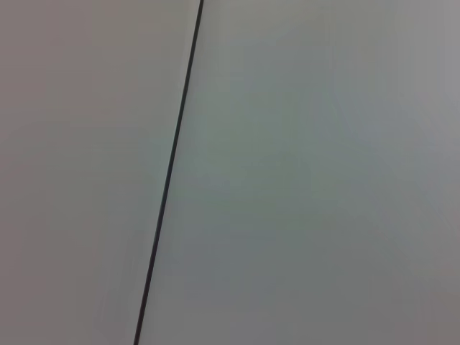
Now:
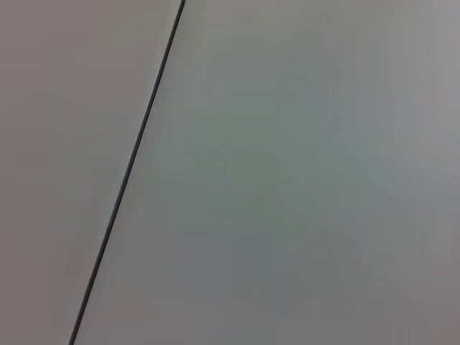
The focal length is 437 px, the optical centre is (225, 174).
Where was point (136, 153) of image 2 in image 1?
[173, 159]
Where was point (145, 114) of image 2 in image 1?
[177, 120]
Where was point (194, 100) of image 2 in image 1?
[223, 102]
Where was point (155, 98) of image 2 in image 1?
[185, 103]
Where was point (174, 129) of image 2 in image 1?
[207, 132]
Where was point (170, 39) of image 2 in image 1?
[193, 43]
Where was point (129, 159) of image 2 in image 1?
[167, 166]
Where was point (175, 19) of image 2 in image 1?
[195, 23]
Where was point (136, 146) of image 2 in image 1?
[172, 152]
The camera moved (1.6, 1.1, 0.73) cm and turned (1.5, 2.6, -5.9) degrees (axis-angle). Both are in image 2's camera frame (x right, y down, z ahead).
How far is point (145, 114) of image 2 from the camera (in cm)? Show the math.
In image 1: (177, 120)
Lens distortion: small
Without the rotation = (177, 120) rotated by (-1.5, -2.6, 5.9) degrees = (162, 126)
Disparity in x = 162 - 145 = 17 px
Pixels from centre = 162 - 225 = -63 px
Depth = (focal length · move right - pixels from centre · move ahead) / disparity = (437 · 1.6 - (-63) · 0.73) / 17 = (699.2 - (-45.99)) / 17 = 745.19 / 17 = 43.8 cm
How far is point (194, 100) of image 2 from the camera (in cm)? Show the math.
In image 1: (223, 102)
Lens distortion: small
Without the rotation = (223, 102) rotated by (-1.5, -2.6, 5.9) degrees = (210, 113)
Disparity in x = 210 - 194 = 16 px
Pixels from centre = 210 - 225 = -15 px
Depth = (focal length · move right - pixels from centre · move ahead) / disparity = (437 · 1.6 - (-15) · 0.73) / 16 = (699.2 - (-10.95)) / 16 = 710.15 / 16 = 44.4 cm
